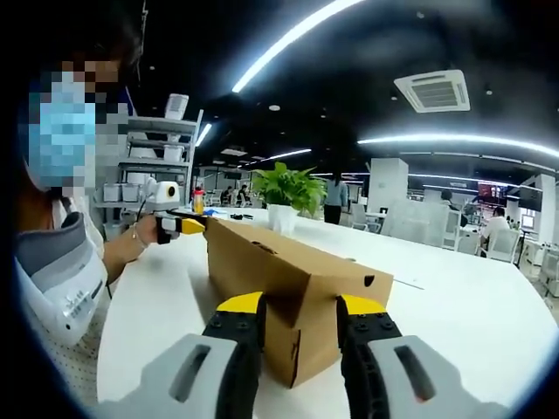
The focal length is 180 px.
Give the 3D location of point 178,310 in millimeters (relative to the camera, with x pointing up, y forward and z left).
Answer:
(-146, 205, 173)

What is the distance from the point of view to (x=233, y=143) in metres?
5.362

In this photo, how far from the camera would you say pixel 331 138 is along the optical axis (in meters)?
4.384

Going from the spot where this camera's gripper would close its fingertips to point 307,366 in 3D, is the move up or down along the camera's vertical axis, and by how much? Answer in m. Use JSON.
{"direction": "down", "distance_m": 0.074}

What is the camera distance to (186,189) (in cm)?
212.0

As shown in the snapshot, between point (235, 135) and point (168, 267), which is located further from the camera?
point (235, 135)

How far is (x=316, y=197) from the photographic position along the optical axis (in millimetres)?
893

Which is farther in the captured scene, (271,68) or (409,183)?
(409,183)

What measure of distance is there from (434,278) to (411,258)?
0.199 m

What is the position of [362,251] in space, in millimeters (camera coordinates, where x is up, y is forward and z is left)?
(-149, 654, -257)

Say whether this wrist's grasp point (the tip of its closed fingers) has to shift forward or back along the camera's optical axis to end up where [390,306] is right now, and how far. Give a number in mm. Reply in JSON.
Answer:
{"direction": "forward", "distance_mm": 147}

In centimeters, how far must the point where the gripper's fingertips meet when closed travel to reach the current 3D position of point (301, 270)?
2.9

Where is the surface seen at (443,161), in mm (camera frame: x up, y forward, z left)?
(1501, 3882, -4329)

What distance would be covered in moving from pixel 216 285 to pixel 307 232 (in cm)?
69.4

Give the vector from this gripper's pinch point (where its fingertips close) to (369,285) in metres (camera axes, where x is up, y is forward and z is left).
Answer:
(-0.009, 0.016, -0.055)

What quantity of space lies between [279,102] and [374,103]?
172.7 centimetres

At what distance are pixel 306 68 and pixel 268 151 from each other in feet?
12.680

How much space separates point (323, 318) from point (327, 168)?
577.0 cm

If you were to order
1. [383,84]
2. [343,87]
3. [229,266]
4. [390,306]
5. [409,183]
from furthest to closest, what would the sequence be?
[409,183] → [343,87] → [383,84] → [390,306] → [229,266]

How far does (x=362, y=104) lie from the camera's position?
2595 millimetres

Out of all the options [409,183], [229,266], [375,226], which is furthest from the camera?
[409,183]

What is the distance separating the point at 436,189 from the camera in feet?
15.151

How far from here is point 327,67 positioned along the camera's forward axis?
1865 mm

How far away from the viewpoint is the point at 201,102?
113.64 inches

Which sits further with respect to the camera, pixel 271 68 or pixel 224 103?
pixel 224 103

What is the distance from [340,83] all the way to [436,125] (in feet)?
6.521

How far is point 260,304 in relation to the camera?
97 mm
